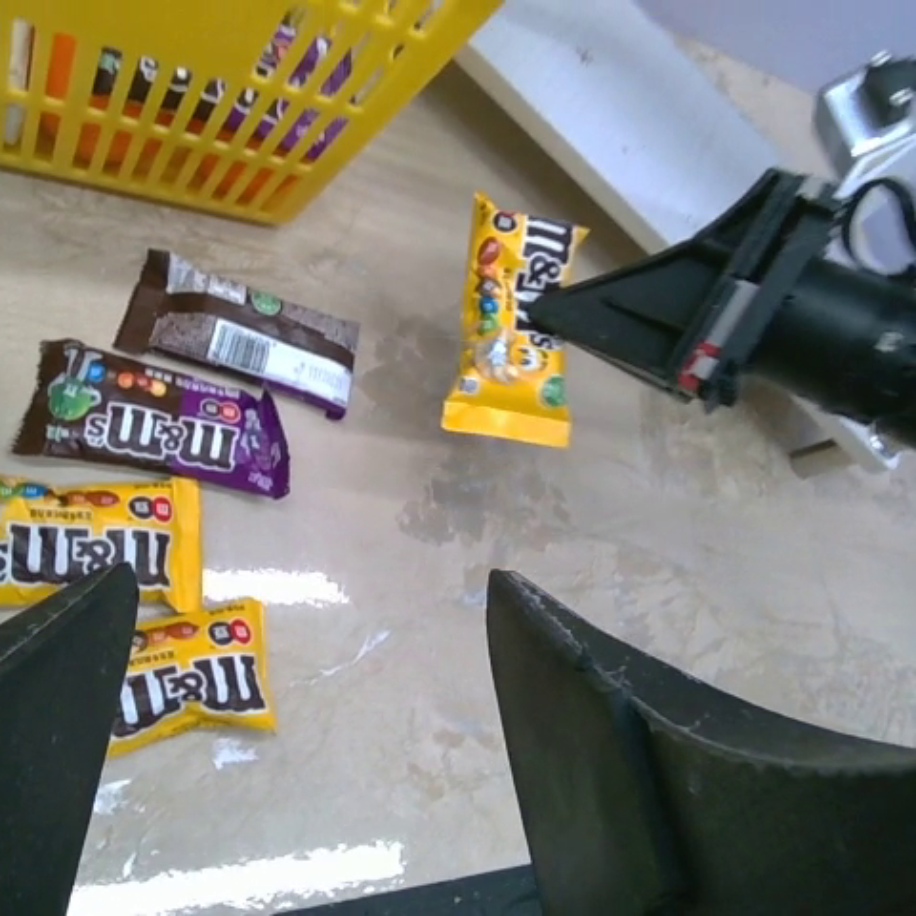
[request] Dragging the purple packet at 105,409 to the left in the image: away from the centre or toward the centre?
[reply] Away from the centre
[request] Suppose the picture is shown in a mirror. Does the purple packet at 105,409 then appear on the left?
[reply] No
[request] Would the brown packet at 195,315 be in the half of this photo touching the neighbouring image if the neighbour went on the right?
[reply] No
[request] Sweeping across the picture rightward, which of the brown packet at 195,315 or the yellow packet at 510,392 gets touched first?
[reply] The brown packet
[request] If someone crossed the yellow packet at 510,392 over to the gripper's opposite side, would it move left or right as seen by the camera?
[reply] Left
